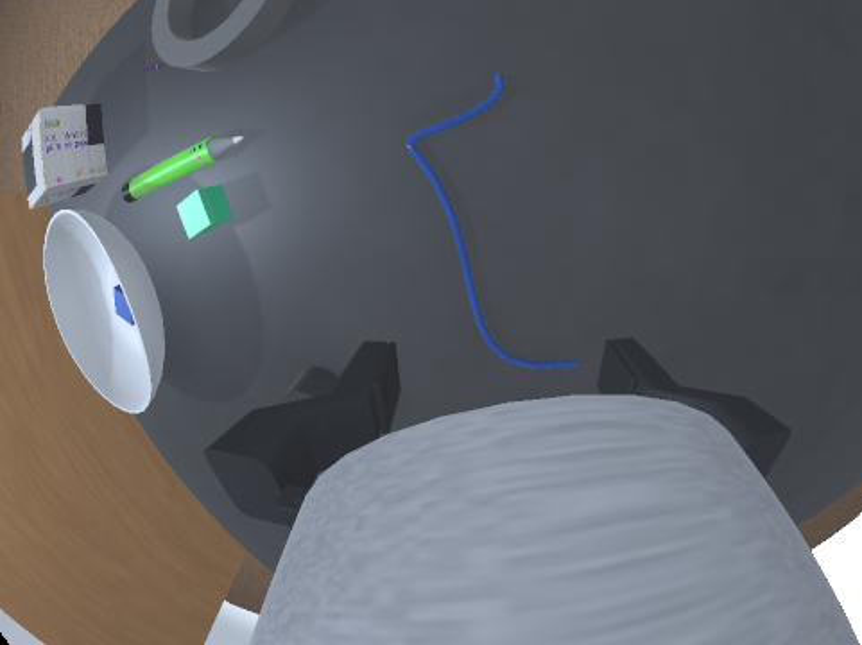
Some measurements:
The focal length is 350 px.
end effector to the block at pixel (205, 210) axial (cm):
8.1
the marker depth from viewpoint (cm):
16.2
the marker side-to-side offset from the fingertips (cm; use signs: + is right):
-19.3
in-hand camera vertical offset from the gripper's centerline to pixel (214, 481) (cm; use signs: + is up):
-26.2
